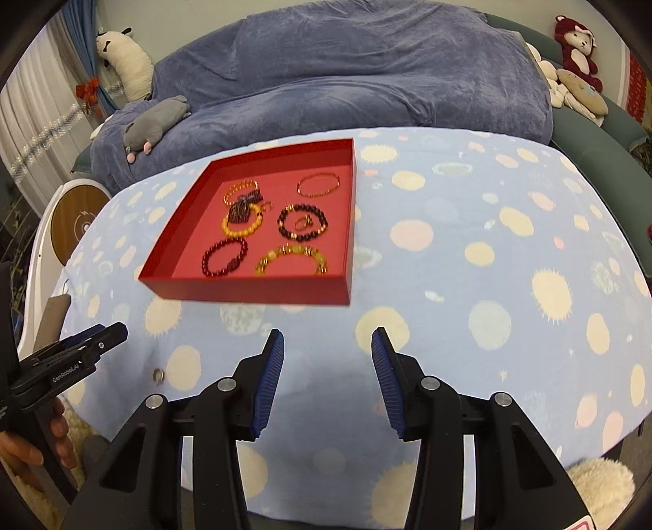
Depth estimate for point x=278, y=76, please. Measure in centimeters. Approximately 94.9 centimeters
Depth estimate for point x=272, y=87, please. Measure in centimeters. Approximately 97.6 centimeters
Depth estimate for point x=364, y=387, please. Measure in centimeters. Approximately 18.4 centimeters
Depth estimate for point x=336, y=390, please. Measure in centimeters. Approximately 18.6 centimeters
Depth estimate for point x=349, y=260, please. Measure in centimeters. Approximately 21.3 centimeters
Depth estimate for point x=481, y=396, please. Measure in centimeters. Approximately 15.8 centimeters
